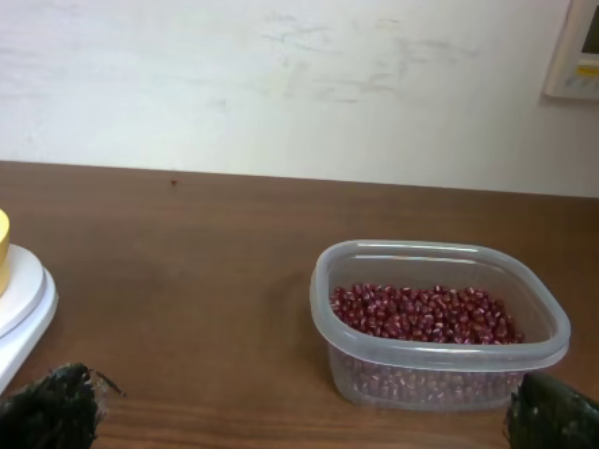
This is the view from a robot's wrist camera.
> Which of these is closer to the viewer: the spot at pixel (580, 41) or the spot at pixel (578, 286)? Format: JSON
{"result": "spot at pixel (578, 286)"}
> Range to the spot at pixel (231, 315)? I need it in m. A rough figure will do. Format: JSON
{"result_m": 0.37}
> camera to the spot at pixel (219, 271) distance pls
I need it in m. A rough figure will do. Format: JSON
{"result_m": 0.42}
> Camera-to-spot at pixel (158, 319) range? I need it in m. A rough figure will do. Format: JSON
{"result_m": 0.36}
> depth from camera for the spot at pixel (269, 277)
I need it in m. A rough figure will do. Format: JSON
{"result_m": 0.42}
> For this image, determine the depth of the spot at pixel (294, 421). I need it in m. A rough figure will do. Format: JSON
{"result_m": 0.28}
